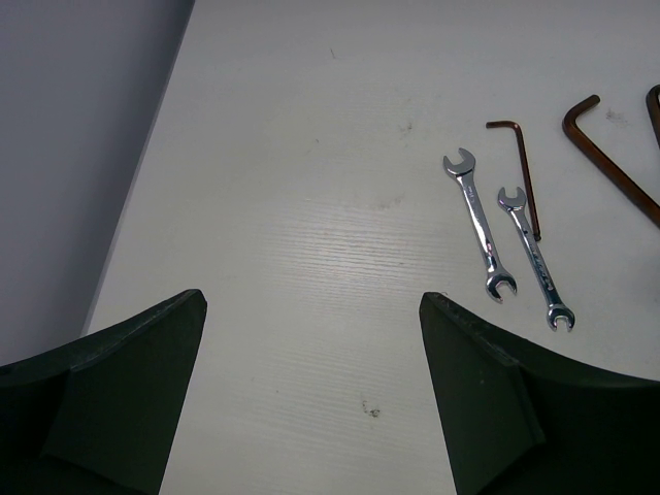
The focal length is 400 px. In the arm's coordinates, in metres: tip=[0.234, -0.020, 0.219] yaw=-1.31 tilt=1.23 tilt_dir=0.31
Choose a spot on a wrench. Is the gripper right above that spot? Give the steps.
Wrench: at (459, 172)
Going straight down, the gripper lands at: (353, 356)
Gap right in the image ≈ 0.104 m
Gap up in the image ≈ 0.168 m
Image right, in the arm's axes = (cos(yaw), sin(yaw)) = (cos(-1.31), sin(-1.31)) = (0.258, -0.966)
Image up, in the arm's axes = (-sin(yaw), cos(yaw)) = (0.966, 0.258)
Move = gap right × image right + gap up × image up = 0.104 × (0.258, -0.966) + 0.168 × (0.966, 0.258) = (0.189, -0.057) m
Target = tip + move = (0.234, -0.020) + (0.189, -0.057) = (0.423, -0.077) m
Distance to move = √(0.189² + (-0.057)²) = 0.197 m
Lined up (within 0.02 m)? 0.197 ≥ 0.02, so no
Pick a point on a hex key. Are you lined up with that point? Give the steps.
Hex key: at (579, 138)
Going straight down, the gripper lands at: (353, 356)
Gap right in the image ≈ 0.213 m
Gap up in the image ≈ 0.193 m
Image right, in the arm's axes = (cos(yaw), sin(yaw)) = (cos(-1.31), sin(-1.31)) = (0.258, -0.966)
Image up, in the arm's axes = (-sin(yaw), cos(yaw)) = (0.966, 0.258)
Move = gap right × image right + gap up × image up = 0.213 × (0.258, -0.966) + 0.193 × (0.966, 0.258) = (0.241, -0.156) m
Target = tip + move = (0.234, -0.020) + (0.241, -0.156) = (0.475, -0.176) m
Distance to move = √(0.241² + (-0.156)²) = 0.287 m
Lined up (within 0.02 m)? 0.287 ≥ 0.02, so no
